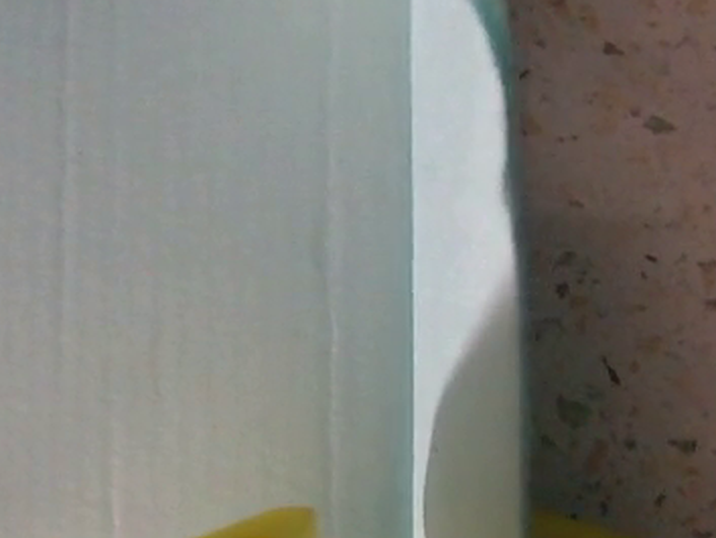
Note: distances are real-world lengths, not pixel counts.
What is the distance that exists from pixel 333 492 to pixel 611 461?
0.121ft

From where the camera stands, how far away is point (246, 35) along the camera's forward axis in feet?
0.38

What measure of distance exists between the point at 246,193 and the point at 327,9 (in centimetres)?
2.9

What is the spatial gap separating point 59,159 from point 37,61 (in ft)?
0.05

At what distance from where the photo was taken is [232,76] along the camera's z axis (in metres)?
0.12

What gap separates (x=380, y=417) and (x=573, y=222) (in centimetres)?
3.6

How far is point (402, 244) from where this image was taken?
4.22 inches

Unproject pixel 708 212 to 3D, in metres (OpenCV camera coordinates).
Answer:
(0.045, -0.007, 0.100)

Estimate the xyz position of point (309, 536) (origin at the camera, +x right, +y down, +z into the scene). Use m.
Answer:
(-0.005, 0.029, 0.088)

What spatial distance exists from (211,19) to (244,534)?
0.07m

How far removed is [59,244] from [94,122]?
0.02 meters

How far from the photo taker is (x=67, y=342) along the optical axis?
11.8 centimetres

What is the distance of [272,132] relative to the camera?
0.11 metres

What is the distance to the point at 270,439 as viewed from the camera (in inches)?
4.30

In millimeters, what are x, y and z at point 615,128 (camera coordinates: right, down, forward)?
(34, -19, 103)

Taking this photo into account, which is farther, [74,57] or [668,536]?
[74,57]

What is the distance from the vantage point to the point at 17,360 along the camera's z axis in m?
0.12

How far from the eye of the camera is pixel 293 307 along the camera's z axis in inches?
4.33

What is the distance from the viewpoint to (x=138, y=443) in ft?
0.38
